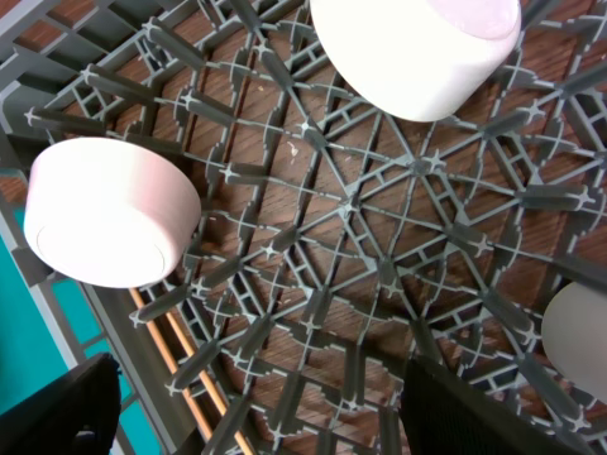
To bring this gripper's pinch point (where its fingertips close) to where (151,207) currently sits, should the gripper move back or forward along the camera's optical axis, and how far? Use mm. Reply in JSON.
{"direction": "forward", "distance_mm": 146}

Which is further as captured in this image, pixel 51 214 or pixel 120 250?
pixel 120 250

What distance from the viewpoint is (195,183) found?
0.340 metres

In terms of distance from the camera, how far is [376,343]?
33.1 cm

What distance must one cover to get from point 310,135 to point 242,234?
3.91 inches

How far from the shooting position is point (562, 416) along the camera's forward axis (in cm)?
23.8

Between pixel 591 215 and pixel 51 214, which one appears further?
pixel 591 215

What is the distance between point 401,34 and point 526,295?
212 millimetres

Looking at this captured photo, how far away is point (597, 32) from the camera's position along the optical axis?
0.268 metres

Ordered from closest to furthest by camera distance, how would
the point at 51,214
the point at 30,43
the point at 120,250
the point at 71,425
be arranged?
the point at 71,425
the point at 51,214
the point at 120,250
the point at 30,43

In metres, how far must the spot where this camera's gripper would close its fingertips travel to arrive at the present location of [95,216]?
0.180

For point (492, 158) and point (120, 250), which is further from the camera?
point (492, 158)

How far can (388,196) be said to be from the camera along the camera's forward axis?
31.5 centimetres

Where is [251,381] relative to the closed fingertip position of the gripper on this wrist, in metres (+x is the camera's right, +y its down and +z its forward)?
(-0.034, 0.096, 0.250)

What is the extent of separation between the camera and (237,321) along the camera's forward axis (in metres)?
0.344

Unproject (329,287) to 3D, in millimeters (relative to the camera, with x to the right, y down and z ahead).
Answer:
(19, 47, 324)

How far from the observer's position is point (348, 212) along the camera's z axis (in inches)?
12.44

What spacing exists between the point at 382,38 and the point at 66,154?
189mm

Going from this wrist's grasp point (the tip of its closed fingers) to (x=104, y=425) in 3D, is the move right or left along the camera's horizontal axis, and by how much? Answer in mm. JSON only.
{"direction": "left", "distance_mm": 32}

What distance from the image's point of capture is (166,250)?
258 mm

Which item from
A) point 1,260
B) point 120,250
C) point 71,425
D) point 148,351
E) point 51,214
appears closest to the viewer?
point 71,425

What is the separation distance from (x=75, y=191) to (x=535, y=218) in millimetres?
306

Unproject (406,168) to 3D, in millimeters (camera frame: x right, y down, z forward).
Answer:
(74, -43, 309)

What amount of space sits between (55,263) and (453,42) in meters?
0.270

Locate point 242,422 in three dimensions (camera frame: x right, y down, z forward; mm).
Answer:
(-48, 152, 315)

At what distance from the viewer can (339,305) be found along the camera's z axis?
1.088 feet
